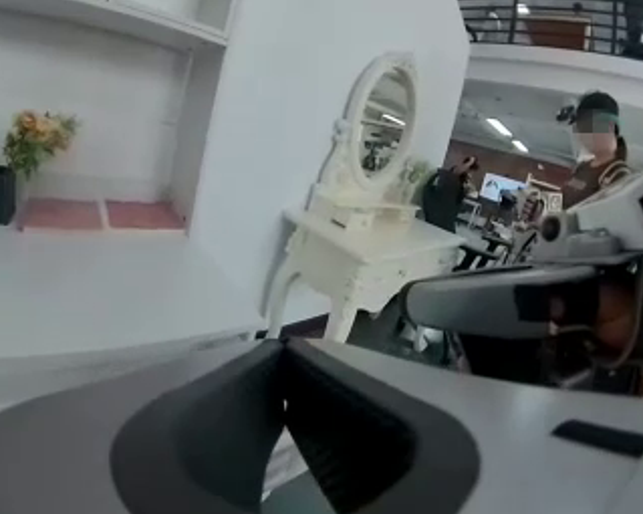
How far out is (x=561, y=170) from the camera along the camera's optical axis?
451.6 centimetres

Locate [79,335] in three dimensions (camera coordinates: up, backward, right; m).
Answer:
(-0.128, -0.361, -0.339)

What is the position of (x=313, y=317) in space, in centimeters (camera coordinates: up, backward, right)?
(-35.9, -181.5, -4.5)

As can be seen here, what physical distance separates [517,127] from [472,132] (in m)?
0.771

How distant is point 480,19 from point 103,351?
5.155 m

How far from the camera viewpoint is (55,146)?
517mm

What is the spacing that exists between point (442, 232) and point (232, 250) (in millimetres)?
1212

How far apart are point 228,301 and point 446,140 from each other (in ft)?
6.847

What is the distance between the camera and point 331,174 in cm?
134.0

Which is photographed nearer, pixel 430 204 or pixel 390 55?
pixel 390 55

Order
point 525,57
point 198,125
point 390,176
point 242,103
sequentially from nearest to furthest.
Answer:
point 198,125
point 242,103
point 390,176
point 525,57

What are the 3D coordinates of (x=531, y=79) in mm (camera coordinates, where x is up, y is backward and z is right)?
(2107, -3112, 2757)

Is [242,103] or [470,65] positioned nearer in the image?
[242,103]

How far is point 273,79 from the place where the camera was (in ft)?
3.142

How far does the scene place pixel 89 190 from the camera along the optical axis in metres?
0.722

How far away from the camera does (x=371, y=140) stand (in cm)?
149.8

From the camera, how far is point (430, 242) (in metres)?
1.471

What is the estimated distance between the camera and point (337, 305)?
3.722ft

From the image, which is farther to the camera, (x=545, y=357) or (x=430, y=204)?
(x=430, y=204)

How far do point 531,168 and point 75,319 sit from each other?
6243 millimetres

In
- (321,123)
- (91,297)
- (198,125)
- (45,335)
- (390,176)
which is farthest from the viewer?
(390,176)

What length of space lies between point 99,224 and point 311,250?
2.538ft

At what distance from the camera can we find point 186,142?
77.1cm
